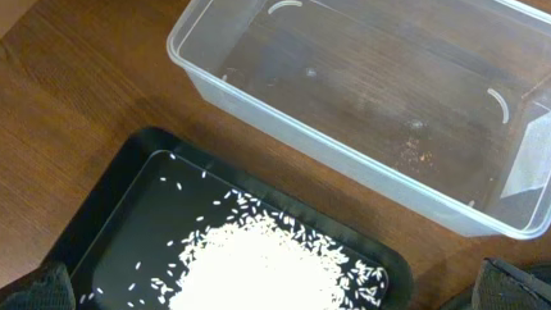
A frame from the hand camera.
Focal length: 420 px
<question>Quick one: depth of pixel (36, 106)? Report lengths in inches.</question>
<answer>16.9</answer>
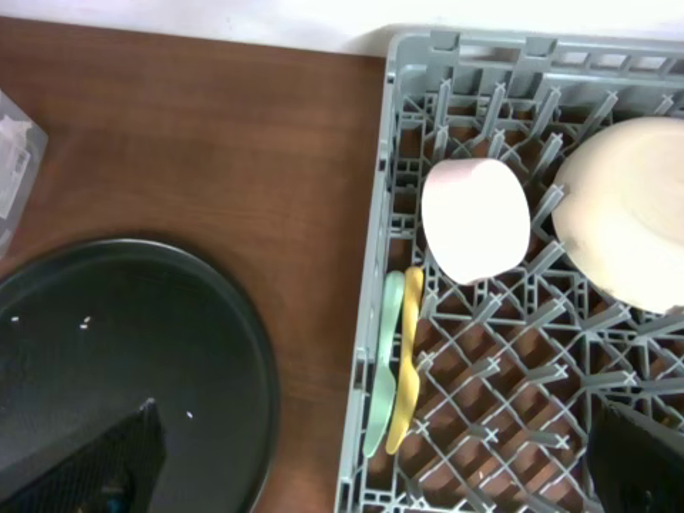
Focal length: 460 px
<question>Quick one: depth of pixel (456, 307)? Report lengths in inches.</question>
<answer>18.1</answer>
